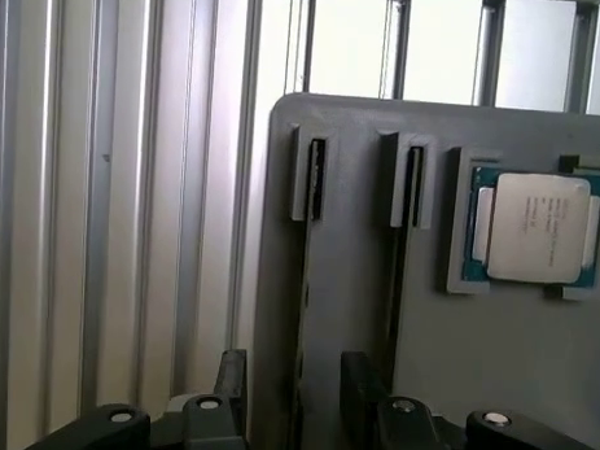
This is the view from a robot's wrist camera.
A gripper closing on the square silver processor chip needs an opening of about 38 mm.
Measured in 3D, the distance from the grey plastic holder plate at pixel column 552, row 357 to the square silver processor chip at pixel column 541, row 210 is 67 mm.
